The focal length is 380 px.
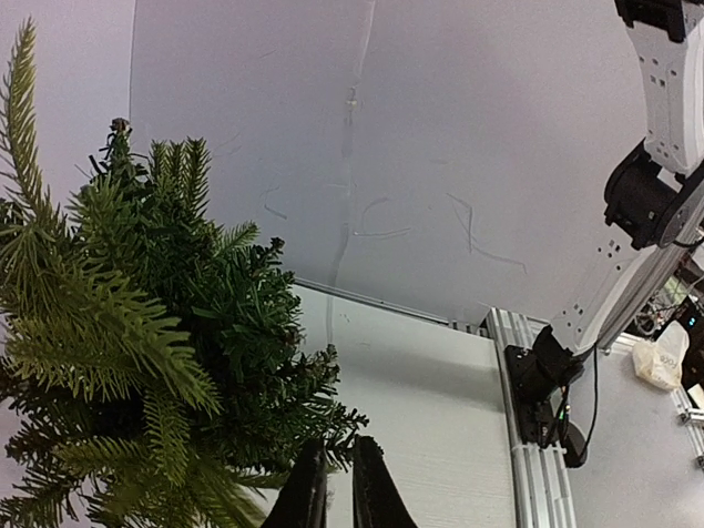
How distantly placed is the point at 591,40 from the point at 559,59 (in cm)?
6.5

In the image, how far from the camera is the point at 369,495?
6.7cm

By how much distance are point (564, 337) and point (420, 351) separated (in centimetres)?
24.0

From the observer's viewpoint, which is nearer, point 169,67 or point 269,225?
point 169,67

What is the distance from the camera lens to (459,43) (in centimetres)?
45.5

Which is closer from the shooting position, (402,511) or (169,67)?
(402,511)

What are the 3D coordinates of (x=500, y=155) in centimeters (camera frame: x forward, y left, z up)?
(54.3, -23.3, 16.7)

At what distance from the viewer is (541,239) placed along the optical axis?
2.021ft

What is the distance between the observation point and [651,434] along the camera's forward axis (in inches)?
21.18

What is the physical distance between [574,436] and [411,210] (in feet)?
1.571

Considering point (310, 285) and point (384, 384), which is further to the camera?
point (310, 285)

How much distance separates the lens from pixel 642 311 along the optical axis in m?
2.085

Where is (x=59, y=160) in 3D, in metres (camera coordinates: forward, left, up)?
(0.420, 0.425, 0.149)

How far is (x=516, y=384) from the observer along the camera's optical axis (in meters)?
0.574

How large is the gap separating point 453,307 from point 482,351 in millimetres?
109

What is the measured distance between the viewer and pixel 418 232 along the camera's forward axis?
0.637 meters

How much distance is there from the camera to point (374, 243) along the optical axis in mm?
658
